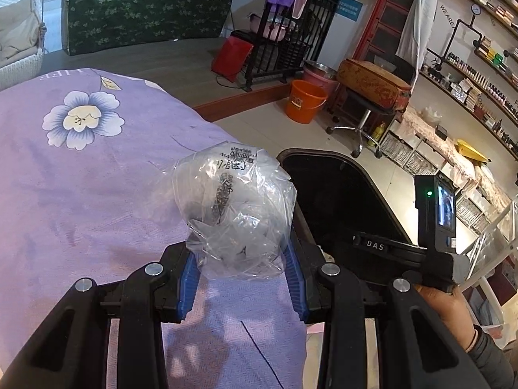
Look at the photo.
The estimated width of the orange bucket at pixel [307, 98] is 23.6 cm.
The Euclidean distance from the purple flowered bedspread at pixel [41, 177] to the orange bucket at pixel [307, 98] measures 167.4 cm.
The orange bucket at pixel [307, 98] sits 166.0 cm from the camera.
